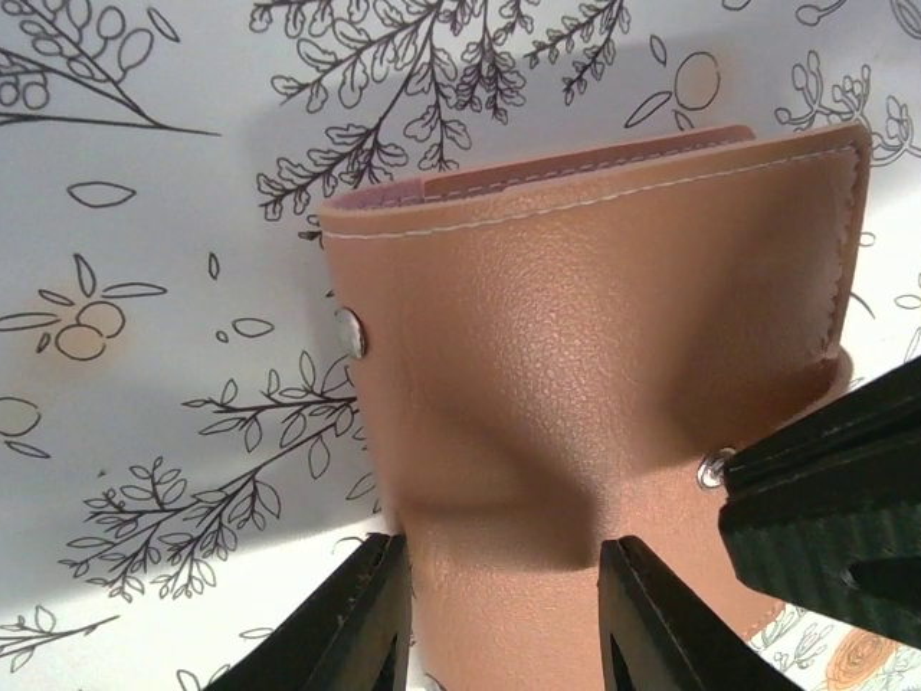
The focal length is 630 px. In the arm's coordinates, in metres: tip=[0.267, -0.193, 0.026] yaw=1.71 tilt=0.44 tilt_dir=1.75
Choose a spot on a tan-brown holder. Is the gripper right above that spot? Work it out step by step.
Tan-brown holder: pixel (597, 294)
Where the gripper would land: (507, 567)
Gap right in the image ≈ 0.014 m
Gap up in the image ≈ 0.042 m
Image right, in the arm's axes = (cos(yaw), sin(yaw)) = (cos(1.71), sin(1.71)) = (-0.139, 0.990)
Image up, in the arm's axes = (-sin(yaw), cos(yaw)) = (-0.990, -0.139)
Move = gap right × image right + gap up × image up = 0.014 × (-0.139, 0.990) + 0.042 × (-0.990, -0.139) = (-0.044, 0.008) m
New position = tip + move = (0.267, -0.193) + (-0.044, 0.008) = (0.223, -0.185) m
Length of the move = √((-0.044)² + 0.008²) = 0.045 m
Lined up (within 0.02 m)? 0.045 ≥ 0.02, so no
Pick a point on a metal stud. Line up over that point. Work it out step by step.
Metal stud: pixel (351, 337)
Where the gripper would land: (507, 567)
Gap right in the image ≈ -0.017 m
Gap up in the image ≈ 0.038 m
Image right, in the arm's axes = (cos(yaw), sin(yaw)) = (cos(1.71), sin(1.71)) = (-0.139, 0.990)
Image up, in the arm's axes = (-sin(yaw), cos(yaw)) = (-0.990, -0.139)
Move = gap right × image right + gap up × image up = -0.017 × (-0.139, 0.990) + 0.038 × (-0.990, -0.139) = (-0.035, -0.022) m
New position = tip + move = (0.267, -0.193) + (-0.035, -0.022) = (0.232, -0.215) m
Length of the move = √((-0.035)² + (-0.022)²) = 0.041 m
Lined up before moving (within 0.02 m)? 0.041 ≥ 0.02, so no
